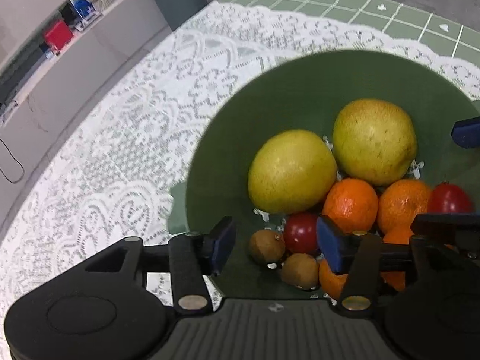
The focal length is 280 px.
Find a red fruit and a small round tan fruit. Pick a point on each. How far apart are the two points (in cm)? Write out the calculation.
Red fruit: at (299, 235), depth ≈ 19.2 cm
Small round tan fruit: at (266, 244), depth ≈ 18.4 cm
Gap across the image ≈ 2.4 cm
Depth gap = 19.2 − 18.4 = 0.8 cm
Total distance = √(gap across the image² + depth gap²) = √(2.4² + 0.8²) = 2.5 cm
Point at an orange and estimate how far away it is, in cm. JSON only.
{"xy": [351, 202], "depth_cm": 18.0}
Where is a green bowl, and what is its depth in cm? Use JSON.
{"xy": [304, 92], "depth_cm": 21.7}
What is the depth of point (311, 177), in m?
0.185
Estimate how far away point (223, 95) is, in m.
0.325
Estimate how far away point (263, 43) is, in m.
0.365
